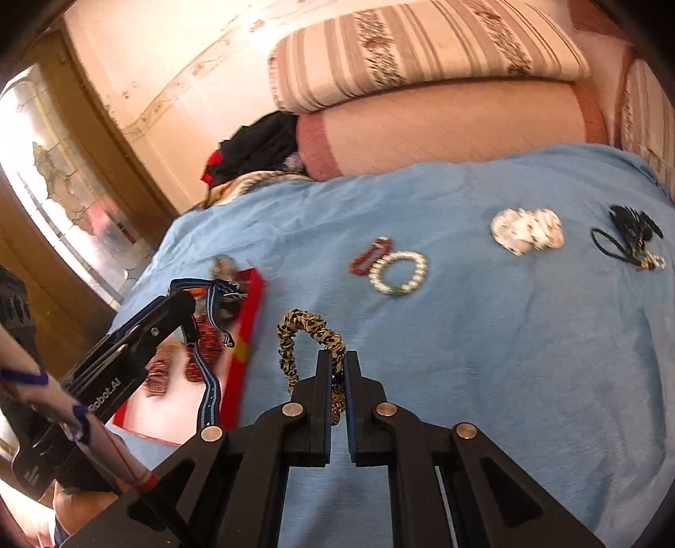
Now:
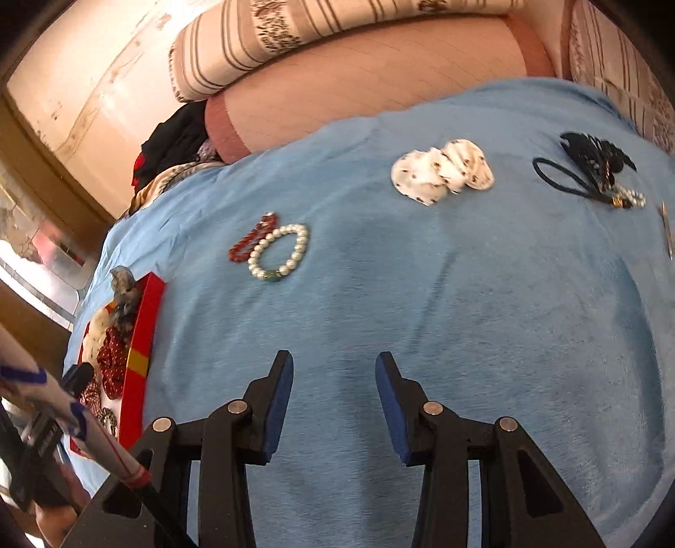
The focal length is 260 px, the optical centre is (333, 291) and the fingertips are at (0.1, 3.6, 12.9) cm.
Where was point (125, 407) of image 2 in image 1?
[228, 388]
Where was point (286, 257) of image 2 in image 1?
[408, 278]
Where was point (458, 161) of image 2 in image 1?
[544, 226]
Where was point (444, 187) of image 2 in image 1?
[531, 244]
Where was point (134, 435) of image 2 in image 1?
[229, 418]
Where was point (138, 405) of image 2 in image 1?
[236, 389]
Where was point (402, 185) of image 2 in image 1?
[499, 236]
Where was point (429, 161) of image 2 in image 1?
[525, 223]
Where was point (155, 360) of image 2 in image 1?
[258, 349]
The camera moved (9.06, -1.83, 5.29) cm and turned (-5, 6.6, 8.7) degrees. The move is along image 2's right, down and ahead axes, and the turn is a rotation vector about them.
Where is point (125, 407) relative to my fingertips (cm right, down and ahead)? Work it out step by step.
In image 1: (228, 388)
Lens distortion: too large to triangulate
Depth ≈ 18.6 cm
Right of the camera ≈ -21.8 cm
Down from the camera ≈ 12.2 cm
From the fingertips = (right, down, depth) - fingertips = (-21.8, 12.2, 18.6) - (0.1, 3.6, 12.9) = (-21.9, 8.6, 5.7) cm
Would closing now pinch that exact spot? no
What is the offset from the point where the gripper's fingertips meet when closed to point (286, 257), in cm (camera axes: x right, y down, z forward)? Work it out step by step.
In image 1: (408, 278)
Lens distortion: small
Without the rotation = (408, 278) rotated by (5, -6.6, -8.7) degrees = (373, 247)
Disparity in x = 373 - 286 = 87 px
Pixels from centre = 373 - 333 = 40 px
Depth = (focal length * move right - pixels from centre * move ahead) / disparity = (260 * 9.06 - 40 * 5.29) / 87 = (2355.6 - 211.6) / 87 = 2144 / 87 = 24.6 cm
Right of the camera = (x - centre x) * depth / focal length = (286 - 333) * 24.6 / 260 = -4.4 cm
Down from the camera = (y - centre y) * depth / focal length = (257 - 291) * 24.6 / 260 = -3.2 cm
From the fingertips = (right, down, depth) - fingertips = (-4.4, -3.2, 24.6) - (0.1, 3.6, 12.9) = (-4.5, -6.8, 11.7) cm
Would closing now pinch that exact spot? no
